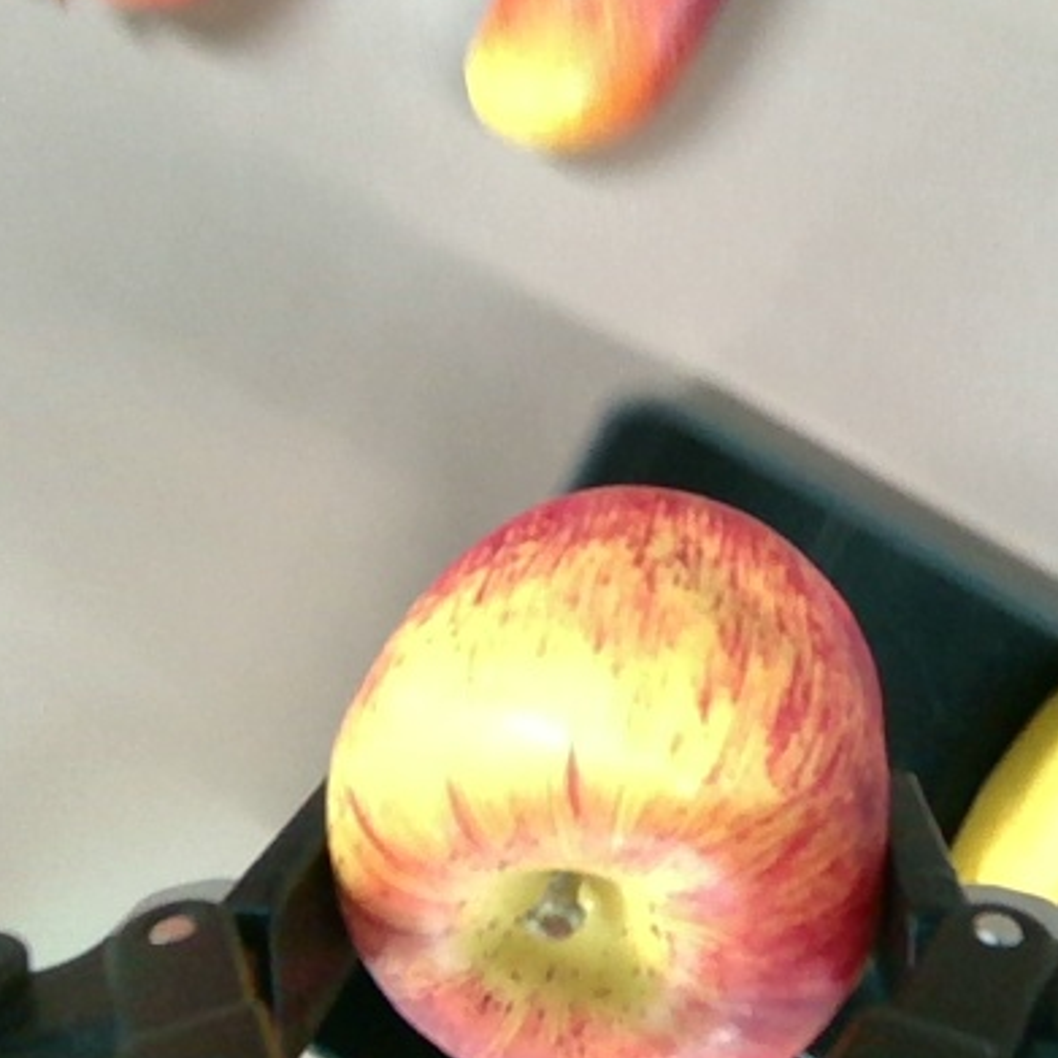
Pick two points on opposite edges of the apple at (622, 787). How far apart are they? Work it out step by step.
Real size ≈ 6.6 cm
Edges: (328, 787), (886, 787)
Apparent size = 886 − 328 = 558 px
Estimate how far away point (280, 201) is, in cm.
37.9
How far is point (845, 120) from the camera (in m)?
0.34
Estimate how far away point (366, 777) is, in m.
0.12
